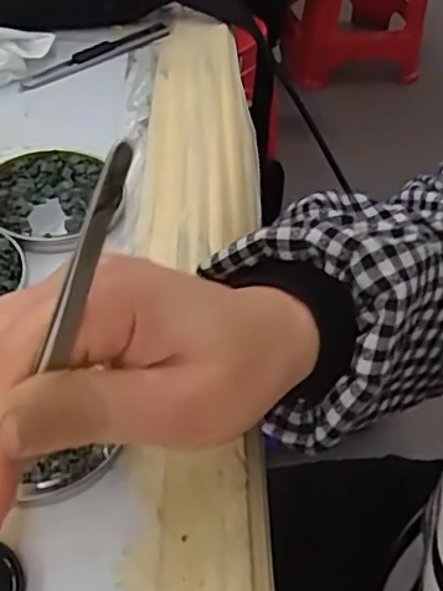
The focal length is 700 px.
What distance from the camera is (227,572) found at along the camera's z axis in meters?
0.258

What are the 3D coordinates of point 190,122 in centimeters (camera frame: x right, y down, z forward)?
(-2.1, -11.3, 44.4)

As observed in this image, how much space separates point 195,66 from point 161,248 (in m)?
0.203

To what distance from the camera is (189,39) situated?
532mm

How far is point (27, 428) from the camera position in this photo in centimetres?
17.4

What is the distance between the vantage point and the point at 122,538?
26.1cm

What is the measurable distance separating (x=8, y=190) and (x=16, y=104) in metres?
0.099

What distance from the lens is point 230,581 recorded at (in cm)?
25.6

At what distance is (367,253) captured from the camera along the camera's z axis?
0.834 ft

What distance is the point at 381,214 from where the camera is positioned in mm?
330

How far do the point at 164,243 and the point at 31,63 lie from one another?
201 mm

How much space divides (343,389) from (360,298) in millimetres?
36

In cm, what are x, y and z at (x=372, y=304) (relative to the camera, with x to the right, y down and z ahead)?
(5.5, 0.3, 25.9)

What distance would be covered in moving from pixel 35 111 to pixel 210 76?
13.0cm

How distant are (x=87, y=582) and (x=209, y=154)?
25.8 cm

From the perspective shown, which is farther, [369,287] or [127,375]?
[369,287]

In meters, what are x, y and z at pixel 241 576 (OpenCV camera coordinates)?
(0.007, 0.100, 0.257)

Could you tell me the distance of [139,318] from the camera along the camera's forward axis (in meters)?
0.205

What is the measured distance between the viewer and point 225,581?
25.6 cm
